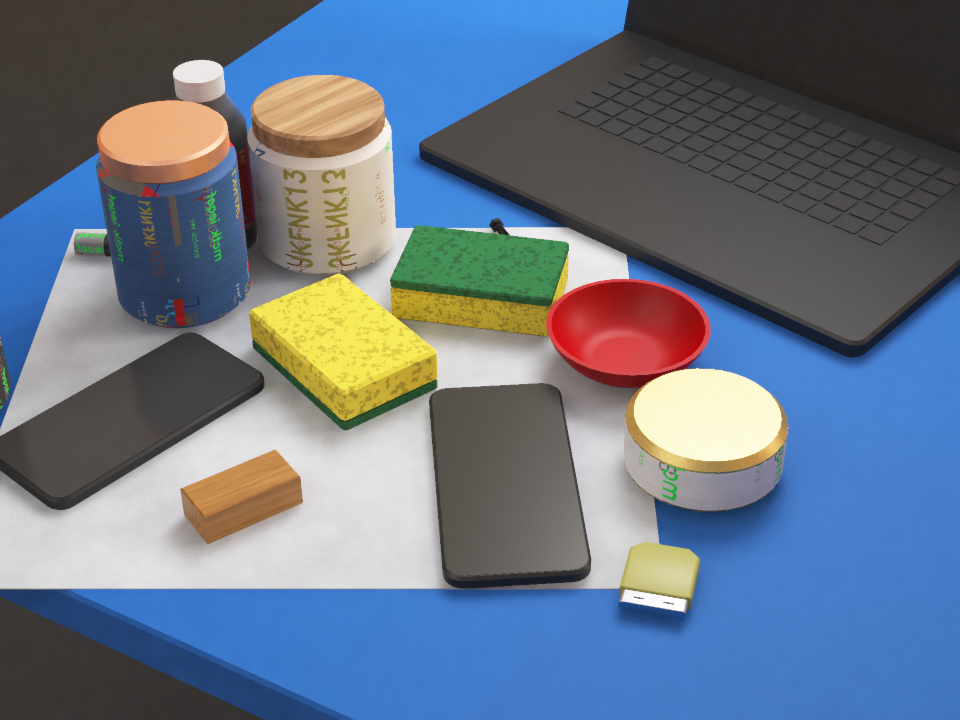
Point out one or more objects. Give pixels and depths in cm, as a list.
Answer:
- phone (125, 419): 91.4 cm
- laptop (750, 154): 113.0 cm

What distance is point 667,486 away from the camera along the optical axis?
0.855 metres

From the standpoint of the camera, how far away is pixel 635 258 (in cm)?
104.9

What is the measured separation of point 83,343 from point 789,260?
1.416ft

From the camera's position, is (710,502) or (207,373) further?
(207,373)

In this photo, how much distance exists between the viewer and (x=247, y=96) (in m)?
1.228

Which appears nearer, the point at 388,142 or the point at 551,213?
the point at 388,142

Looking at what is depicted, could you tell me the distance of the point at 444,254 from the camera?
100.5 centimetres

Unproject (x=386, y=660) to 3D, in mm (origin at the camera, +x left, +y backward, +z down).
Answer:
(44, -783, 142)

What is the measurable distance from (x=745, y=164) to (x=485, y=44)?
27.1 centimetres

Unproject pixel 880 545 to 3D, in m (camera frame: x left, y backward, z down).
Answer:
(-0.203, -0.843, 0.094)

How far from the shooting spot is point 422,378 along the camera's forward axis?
0.934 metres

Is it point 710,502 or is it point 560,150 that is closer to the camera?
point 710,502

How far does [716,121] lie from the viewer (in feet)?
3.834

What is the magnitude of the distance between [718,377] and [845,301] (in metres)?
0.139

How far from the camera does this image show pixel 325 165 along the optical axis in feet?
3.237

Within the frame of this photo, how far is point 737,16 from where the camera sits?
3.986 feet

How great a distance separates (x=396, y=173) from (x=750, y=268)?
0.262 metres
